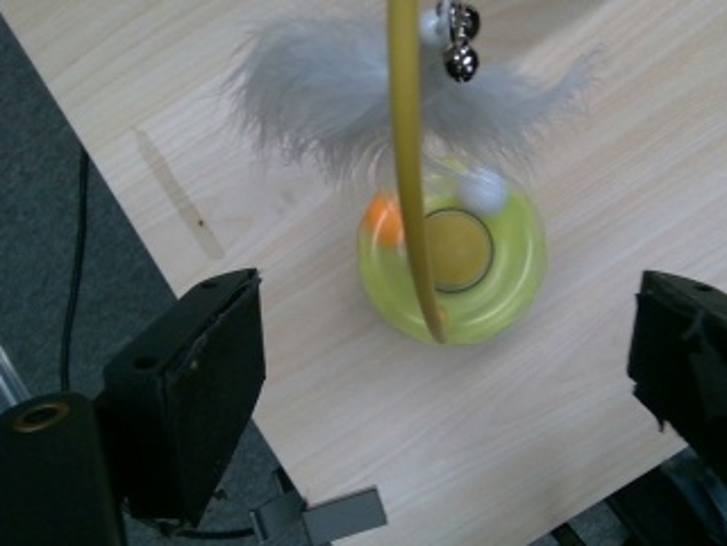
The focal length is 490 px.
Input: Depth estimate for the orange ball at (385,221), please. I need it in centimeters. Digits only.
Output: 21.9
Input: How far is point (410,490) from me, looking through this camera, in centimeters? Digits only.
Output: 27.7
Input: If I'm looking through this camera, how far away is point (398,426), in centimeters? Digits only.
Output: 27.8
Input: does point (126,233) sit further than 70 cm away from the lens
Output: Yes
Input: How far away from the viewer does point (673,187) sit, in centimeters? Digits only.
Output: 25.9
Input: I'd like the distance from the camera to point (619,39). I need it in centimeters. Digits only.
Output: 26.2
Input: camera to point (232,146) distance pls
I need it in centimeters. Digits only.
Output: 28.7
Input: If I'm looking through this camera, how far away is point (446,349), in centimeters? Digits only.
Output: 27.4
